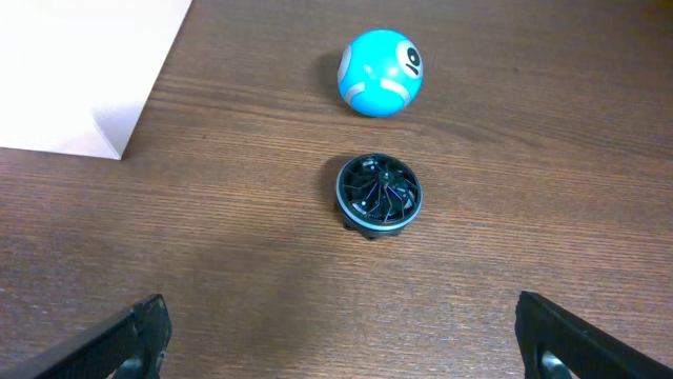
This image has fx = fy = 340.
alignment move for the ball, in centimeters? 3.0 cm right, 4.8 cm up.
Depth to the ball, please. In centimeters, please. Around 22.3 cm.
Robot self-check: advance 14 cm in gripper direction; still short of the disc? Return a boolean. False
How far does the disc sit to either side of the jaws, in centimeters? 2.6 cm right.
